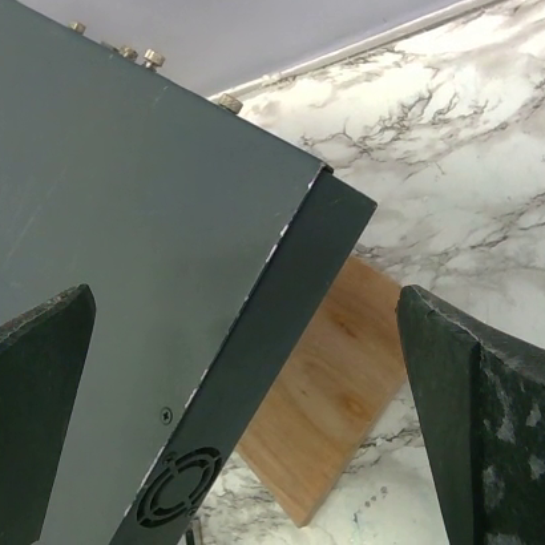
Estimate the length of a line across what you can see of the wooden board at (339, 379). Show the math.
True size ≈ 22.0 cm
Endpoints: (272, 493), (397, 284)
Size in the image = sqrt((397 - 272)^2 + (493 - 284)^2) = 244 px
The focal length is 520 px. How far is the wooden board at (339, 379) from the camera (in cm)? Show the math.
Distance = focal length * true size / size in the image = 520 * 22.0 / 244 = 46.9 cm
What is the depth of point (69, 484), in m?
0.197
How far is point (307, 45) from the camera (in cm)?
60.7
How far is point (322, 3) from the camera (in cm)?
54.2
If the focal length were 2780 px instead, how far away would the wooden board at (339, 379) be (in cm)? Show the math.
Distance = focal length * true size / size in the image = 2780 * 22.0 / 244 = 250.7 cm
